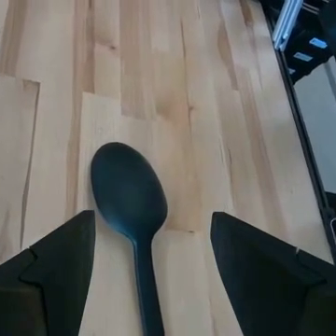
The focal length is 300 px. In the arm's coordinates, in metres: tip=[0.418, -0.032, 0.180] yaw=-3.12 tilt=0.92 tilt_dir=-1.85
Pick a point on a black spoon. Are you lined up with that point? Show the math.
Black spoon: pixel (132, 207)
Where the gripper would land, going straight down: (67, 287)
Error right in the picture ≈ 0.045 m
Error up in the picture ≈ 0.066 m
Picture right, in the arm's axes = (cos(yaw), sin(yaw)) = (cos(-3.12), sin(-3.12)) = (-1.000, -0.022)
Picture up, in the arm's axes = (-sin(yaw), cos(yaw)) = (0.022, -1.000)
Move = error right × picture right + error up × picture up = 0.045 × (-1.000, -0.022) + 0.066 × (0.022, -1.000) = (-0.044, -0.067) m
Goal = tip + move = (0.418, -0.032) + (-0.044, -0.067) = (0.374, -0.099) m
Distance to move = √((-0.044)² + (-0.067)²) = 0.080 m
Lined up (within 0.02 m)? 0.080 ≥ 0.02, so no
